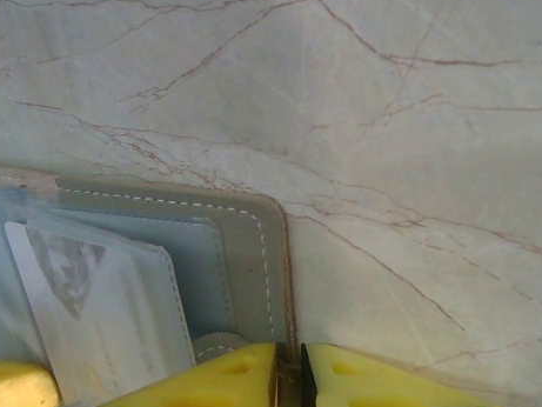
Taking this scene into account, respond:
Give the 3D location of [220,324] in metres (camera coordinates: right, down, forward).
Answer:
(-0.010, 0.025, 0.097)

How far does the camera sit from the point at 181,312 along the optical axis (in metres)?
0.093

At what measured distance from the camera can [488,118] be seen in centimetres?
6.2

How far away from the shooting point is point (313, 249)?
0.084m

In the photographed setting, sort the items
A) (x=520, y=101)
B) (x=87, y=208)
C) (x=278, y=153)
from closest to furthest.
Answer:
(x=520, y=101) → (x=278, y=153) → (x=87, y=208)

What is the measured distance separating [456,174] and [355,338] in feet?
0.122

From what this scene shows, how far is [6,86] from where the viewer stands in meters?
0.115

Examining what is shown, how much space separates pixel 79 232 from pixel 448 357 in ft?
0.256

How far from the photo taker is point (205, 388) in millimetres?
72

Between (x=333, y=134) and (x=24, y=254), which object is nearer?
(x=333, y=134)

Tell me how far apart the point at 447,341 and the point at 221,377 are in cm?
3.8

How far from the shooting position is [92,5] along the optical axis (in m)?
0.091

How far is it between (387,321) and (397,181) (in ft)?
0.086

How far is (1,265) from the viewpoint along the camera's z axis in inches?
5.01

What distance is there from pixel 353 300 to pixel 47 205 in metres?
0.075

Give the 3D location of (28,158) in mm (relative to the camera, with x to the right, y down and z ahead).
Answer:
(-63, -12, 120)

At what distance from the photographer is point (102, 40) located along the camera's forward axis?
3.67 inches

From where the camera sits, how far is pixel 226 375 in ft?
0.252

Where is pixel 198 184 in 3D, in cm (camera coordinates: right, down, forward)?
(-1.5, -0.4, 9.3)

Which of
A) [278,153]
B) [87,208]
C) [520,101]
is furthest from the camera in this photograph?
[87,208]

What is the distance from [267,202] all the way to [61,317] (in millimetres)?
67

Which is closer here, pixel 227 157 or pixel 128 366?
pixel 227 157

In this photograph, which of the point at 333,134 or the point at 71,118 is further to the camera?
the point at 71,118
